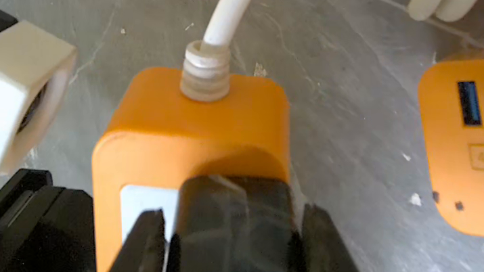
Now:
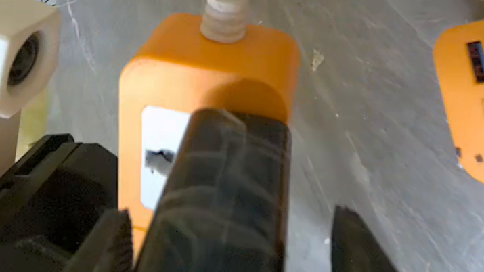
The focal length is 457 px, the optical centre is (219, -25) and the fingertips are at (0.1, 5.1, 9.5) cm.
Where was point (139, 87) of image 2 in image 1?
[117, 163]
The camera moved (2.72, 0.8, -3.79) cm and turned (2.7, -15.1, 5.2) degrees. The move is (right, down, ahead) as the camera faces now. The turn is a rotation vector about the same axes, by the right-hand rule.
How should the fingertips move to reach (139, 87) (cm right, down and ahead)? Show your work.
Match in image 1: (117, 163)
Lens distortion: small
Corrected for the turn = (117, 163) rotated by (-2.7, 15.1, -5.2) degrees = (257, 188)
Disparity in x = 257 − 139 = 118 px
Pixels from centre = 257 − 219 = 38 px
Depth = (focal length × move right − pixels from centre × move ahead) ÷ disparity = (457 × 2.72 − 38 × (-3.79)) ÷ 118 = (1243.04 − (-144.02)) ÷ 118 = 1387.06 ÷ 118 = 11.8 cm
Right of the camera ≈ -2.0 cm
Down from the camera ≈ 2.7 cm
From the fingertips = (right, down, depth) − fingertips = (-2.0, 2.7, 11.8) − (0.1, 5.1, 9.5) = (-2.1, -2.4, 2.3) cm
If I closed now, would that point be between the fingertips? no
